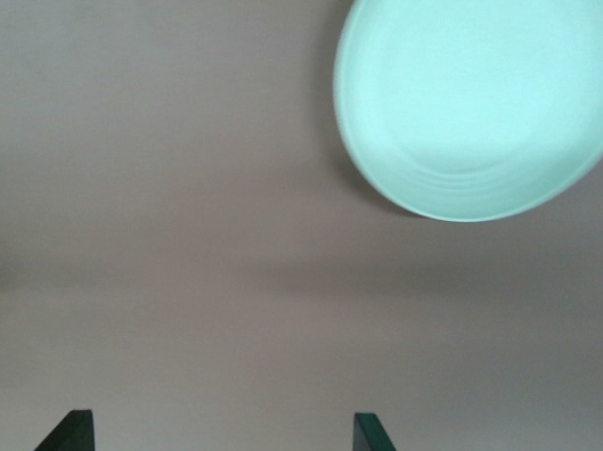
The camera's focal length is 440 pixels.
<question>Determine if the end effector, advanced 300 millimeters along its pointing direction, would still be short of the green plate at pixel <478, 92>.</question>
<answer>No.</answer>
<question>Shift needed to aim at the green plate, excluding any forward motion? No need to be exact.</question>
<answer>189 millimeters right, 173 millimeters up.</answer>
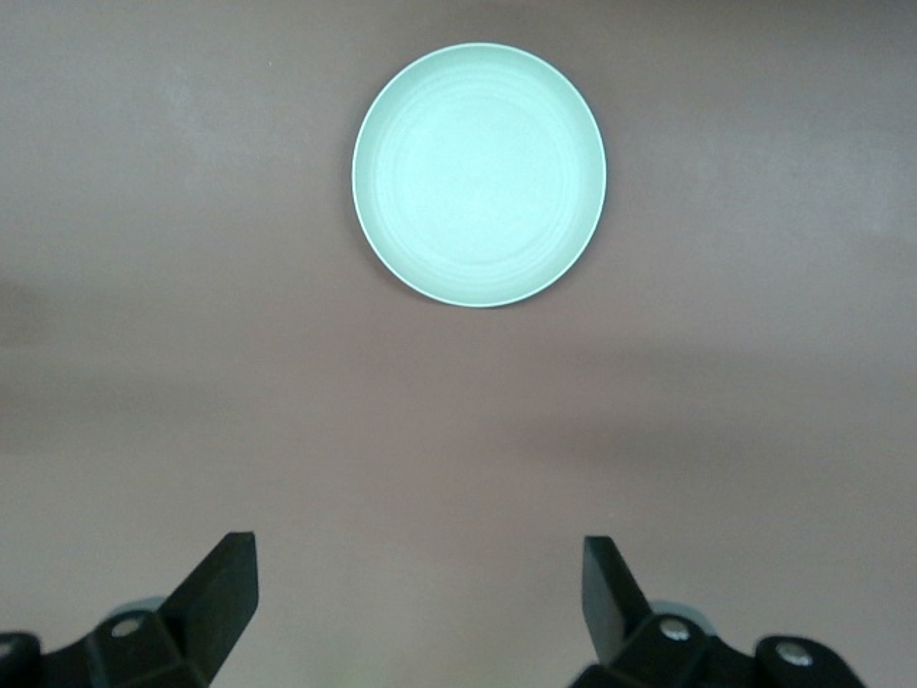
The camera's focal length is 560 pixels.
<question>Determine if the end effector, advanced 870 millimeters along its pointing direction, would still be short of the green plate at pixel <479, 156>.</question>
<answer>No.</answer>
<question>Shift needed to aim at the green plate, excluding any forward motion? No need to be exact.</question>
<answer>30 millimeters right, 191 millimeters up.</answer>
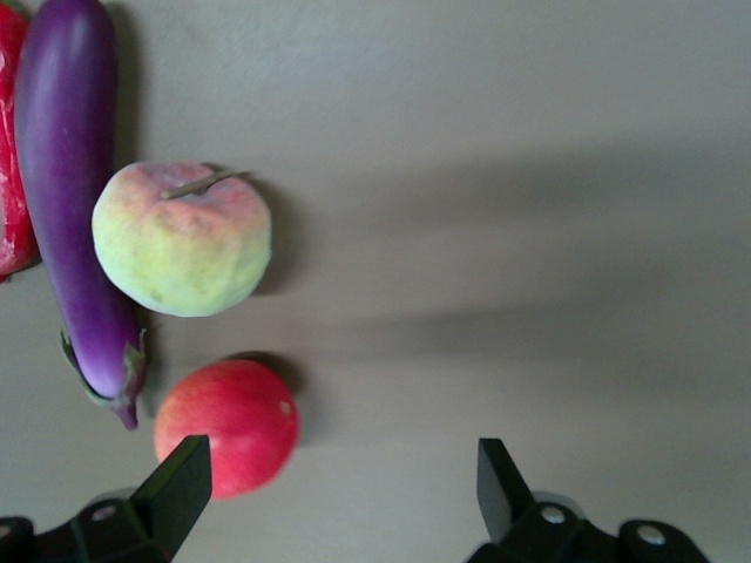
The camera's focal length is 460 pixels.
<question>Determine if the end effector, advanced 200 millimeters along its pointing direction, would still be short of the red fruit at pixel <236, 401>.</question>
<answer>No.</answer>
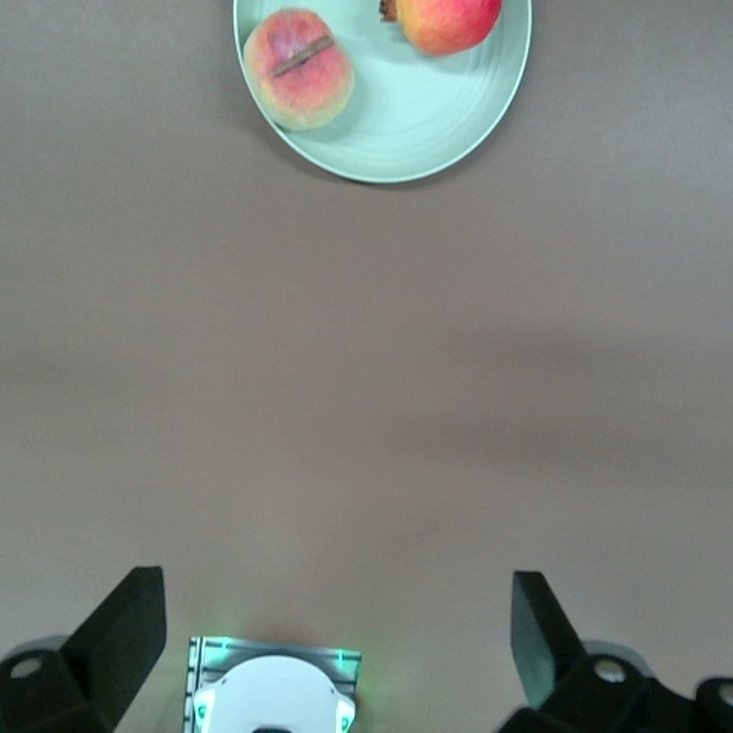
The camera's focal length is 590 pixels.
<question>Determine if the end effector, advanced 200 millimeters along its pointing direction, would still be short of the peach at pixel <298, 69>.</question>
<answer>Yes.</answer>
